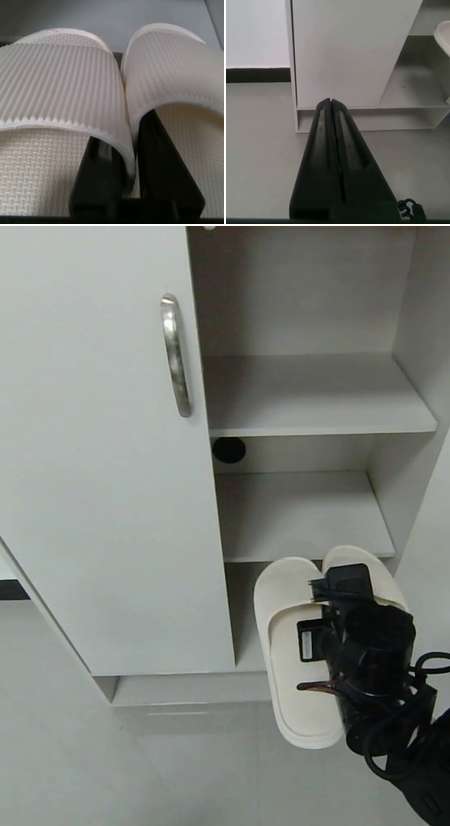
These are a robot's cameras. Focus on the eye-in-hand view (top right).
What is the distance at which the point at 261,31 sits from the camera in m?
0.72

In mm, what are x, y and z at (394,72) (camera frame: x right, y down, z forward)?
(214, -152, 812)

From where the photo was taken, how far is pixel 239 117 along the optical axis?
759 mm

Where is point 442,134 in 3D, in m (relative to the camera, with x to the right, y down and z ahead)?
(0.419, 0.093, 0.873)

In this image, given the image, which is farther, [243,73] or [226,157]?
[243,73]

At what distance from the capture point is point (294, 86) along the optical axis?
1.844 ft

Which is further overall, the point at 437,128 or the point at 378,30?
the point at 437,128

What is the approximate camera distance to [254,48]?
2.491 ft

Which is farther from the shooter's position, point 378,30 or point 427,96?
point 427,96

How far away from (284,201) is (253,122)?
0.32m

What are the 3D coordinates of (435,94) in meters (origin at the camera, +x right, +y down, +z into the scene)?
(0.349, -0.062, 0.780)

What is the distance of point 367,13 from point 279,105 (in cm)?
51.5

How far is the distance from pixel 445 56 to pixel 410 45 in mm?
155

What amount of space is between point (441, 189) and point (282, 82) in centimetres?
74.1

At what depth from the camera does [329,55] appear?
1.668ft

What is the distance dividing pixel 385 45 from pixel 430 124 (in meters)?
0.49

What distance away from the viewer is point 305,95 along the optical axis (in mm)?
603

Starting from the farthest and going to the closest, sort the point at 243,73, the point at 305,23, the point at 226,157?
1. the point at 243,73
2. the point at 226,157
3. the point at 305,23

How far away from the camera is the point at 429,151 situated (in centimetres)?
82.0

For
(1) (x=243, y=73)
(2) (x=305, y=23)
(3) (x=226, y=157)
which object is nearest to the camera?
(2) (x=305, y=23)

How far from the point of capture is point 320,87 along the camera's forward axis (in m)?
0.59

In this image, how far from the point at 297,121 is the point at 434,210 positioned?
0.54 metres

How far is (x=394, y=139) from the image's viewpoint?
2.711ft
